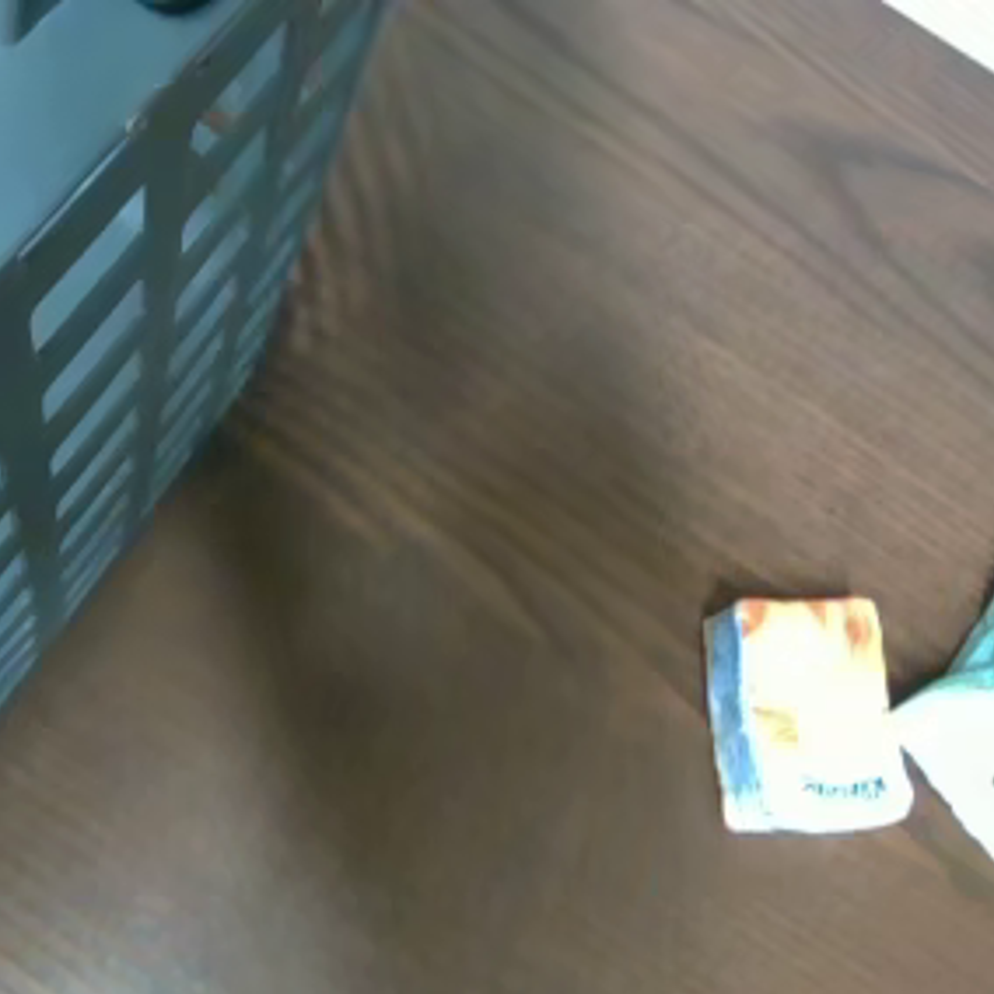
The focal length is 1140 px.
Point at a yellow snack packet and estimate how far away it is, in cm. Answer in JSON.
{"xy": [810, 771], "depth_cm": 36.0}
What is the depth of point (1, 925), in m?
0.322
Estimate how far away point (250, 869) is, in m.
0.341
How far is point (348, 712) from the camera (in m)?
0.361
